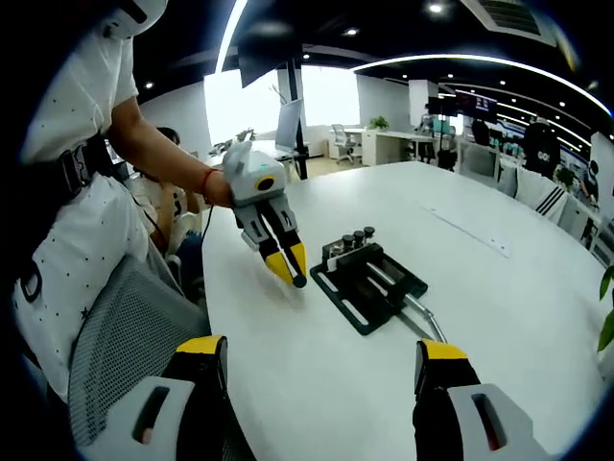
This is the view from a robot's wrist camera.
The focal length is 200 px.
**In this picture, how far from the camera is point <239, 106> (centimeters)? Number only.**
335.3

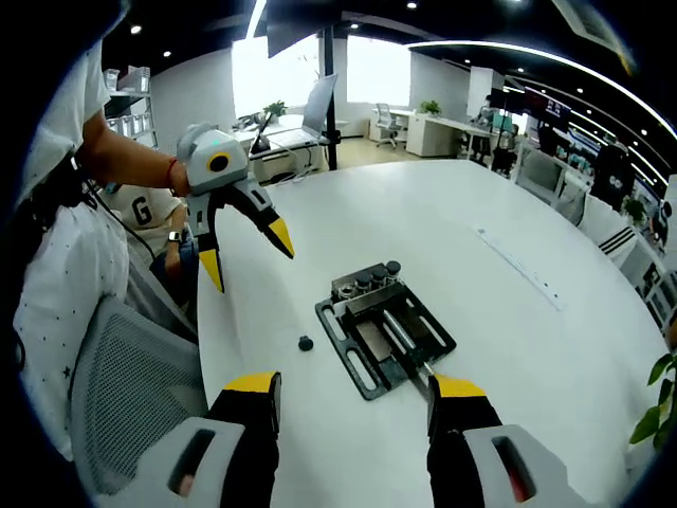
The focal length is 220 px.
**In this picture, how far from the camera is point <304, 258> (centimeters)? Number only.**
39.2

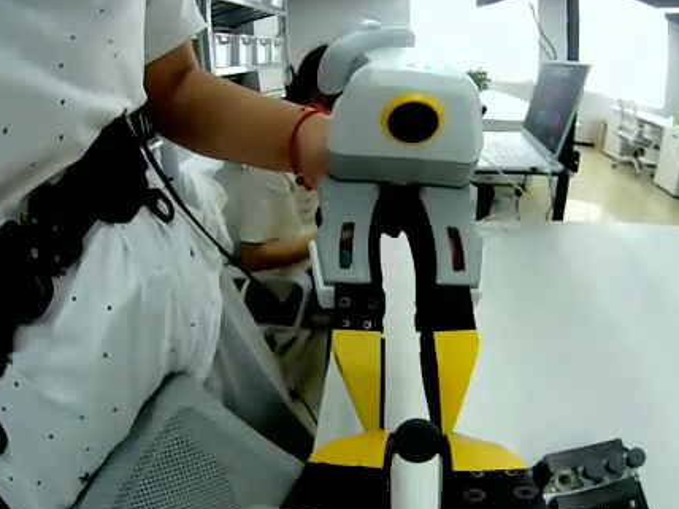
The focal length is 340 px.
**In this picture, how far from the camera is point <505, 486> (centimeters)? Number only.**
6.0

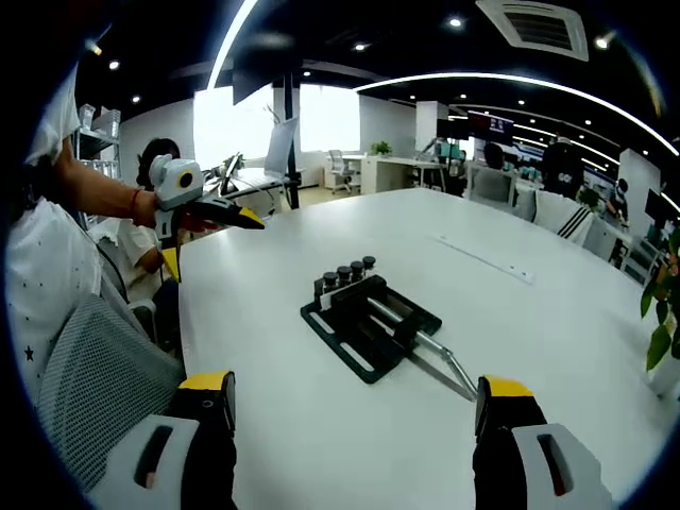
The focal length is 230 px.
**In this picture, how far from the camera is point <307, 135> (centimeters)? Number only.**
412.2

